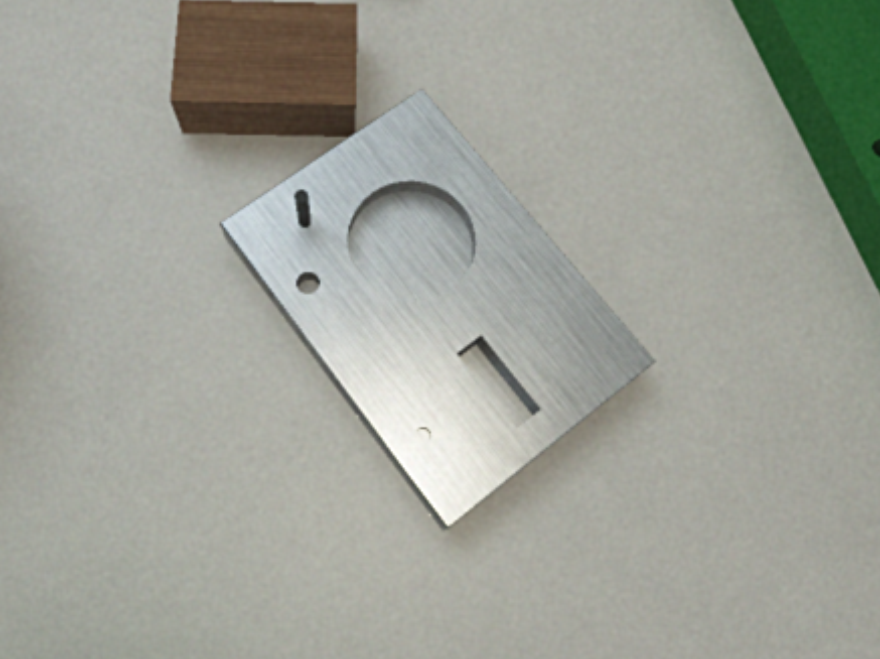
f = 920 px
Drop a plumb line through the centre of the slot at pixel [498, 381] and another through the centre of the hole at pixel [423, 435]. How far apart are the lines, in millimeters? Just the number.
27
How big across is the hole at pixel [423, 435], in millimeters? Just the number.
5
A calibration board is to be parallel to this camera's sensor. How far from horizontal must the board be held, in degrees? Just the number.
15
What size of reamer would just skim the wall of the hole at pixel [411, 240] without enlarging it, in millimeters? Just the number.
39
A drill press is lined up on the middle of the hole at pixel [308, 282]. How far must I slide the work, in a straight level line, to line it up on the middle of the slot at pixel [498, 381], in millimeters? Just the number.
63
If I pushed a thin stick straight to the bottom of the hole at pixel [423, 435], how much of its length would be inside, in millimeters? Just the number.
4
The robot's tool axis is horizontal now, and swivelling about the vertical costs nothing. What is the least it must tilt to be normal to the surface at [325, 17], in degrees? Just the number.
90
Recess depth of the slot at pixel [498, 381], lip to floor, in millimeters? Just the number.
12
